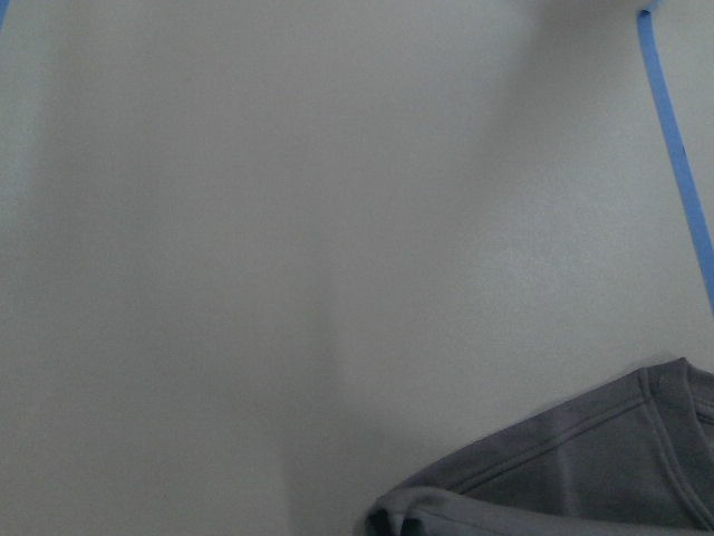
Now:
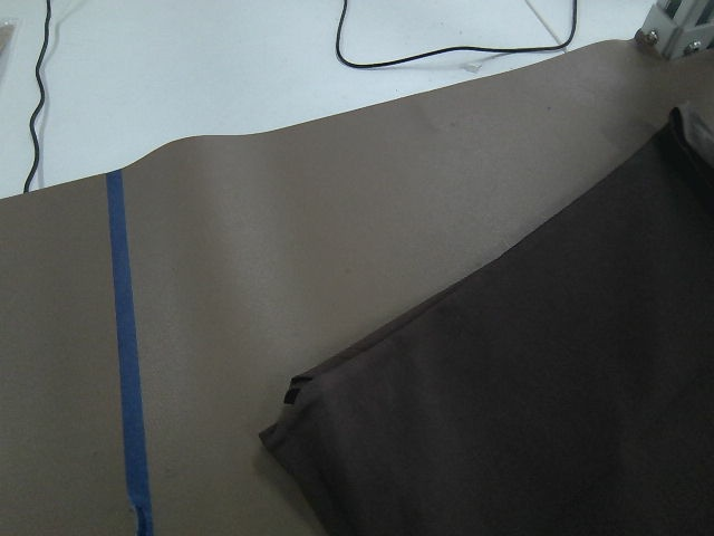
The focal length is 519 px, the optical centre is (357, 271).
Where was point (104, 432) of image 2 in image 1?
out of view
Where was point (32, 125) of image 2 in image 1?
out of view
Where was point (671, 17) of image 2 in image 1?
out of view
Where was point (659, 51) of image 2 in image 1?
out of view
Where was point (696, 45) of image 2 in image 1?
out of view
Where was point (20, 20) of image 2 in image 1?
out of view
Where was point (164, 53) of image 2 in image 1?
out of view
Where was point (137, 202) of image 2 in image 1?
out of view
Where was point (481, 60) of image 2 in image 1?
out of view
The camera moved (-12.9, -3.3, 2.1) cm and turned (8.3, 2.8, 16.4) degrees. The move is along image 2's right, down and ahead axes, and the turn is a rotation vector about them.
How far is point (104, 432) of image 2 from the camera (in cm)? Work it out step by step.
In image 1: out of view, so can't triangulate
Depth ~ 24.8 cm
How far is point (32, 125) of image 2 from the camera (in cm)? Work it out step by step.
In image 1: out of view, so can't triangulate
Depth ~ 50.3 cm
